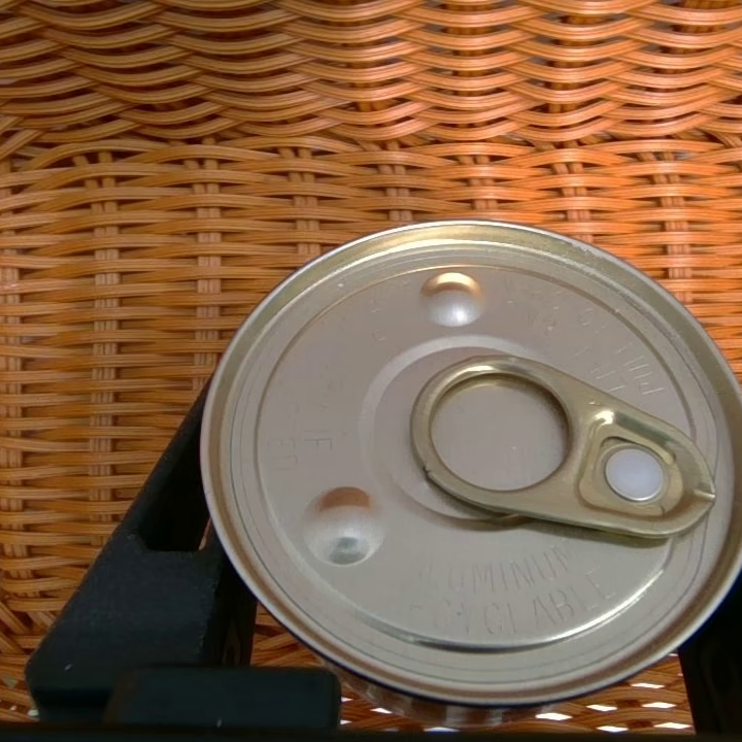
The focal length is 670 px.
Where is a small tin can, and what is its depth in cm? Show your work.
Location: (480, 439)
Endpoints: (292, 275), (669, 652)
Size in the image = √((669 - 292)² + (652 - 275)²) = 533 px
Actual size ≈ 6.5 cm
Distance from the camera = focal length · actual size / size in the image = 670 · 6.5 / 533 = 8.2 cm
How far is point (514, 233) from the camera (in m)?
0.097
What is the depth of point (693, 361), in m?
0.090
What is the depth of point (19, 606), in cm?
16.5
